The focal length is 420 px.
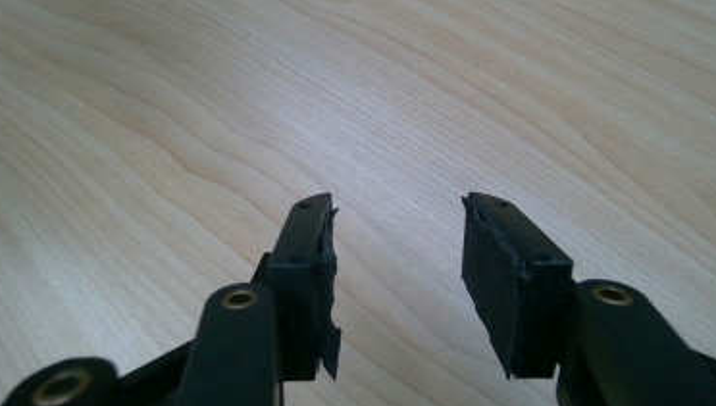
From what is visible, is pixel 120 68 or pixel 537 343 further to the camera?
pixel 120 68

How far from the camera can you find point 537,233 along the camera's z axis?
78 mm

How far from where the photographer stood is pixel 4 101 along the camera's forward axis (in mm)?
213

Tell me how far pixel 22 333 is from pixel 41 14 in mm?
188

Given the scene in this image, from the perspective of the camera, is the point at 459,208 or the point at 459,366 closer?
the point at 459,366

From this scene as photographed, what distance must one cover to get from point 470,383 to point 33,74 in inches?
10.19

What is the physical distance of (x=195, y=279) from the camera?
0.540ft

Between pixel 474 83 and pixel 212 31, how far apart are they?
14.2 cm

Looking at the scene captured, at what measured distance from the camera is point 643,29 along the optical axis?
20.8 cm

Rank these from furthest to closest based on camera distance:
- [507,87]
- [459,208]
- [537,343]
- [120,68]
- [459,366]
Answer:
[120,68]
[507,87]
[459,208]
[459,366]
[537,343]

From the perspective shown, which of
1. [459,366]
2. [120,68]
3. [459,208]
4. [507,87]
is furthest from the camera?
[120,68]

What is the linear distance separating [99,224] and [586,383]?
0.186 meters

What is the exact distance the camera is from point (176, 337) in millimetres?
155

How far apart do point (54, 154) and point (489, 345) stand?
0.208m

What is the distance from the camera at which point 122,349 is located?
15.5 centimetres

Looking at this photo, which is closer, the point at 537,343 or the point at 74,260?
the point at 537,343

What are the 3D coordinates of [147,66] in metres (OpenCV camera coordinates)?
(-0.110, -0.072, 0.218)

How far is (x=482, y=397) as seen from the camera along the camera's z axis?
0.462ft

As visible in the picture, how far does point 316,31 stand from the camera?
22.1 centimetres

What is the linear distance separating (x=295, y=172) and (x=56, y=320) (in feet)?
0.355

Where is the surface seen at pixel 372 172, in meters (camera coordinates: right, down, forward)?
(0.006, -0.013, 0.181)

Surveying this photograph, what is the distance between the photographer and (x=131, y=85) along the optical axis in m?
0.213

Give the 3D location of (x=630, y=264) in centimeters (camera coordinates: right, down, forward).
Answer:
(10.4, 2.3, 15.8)
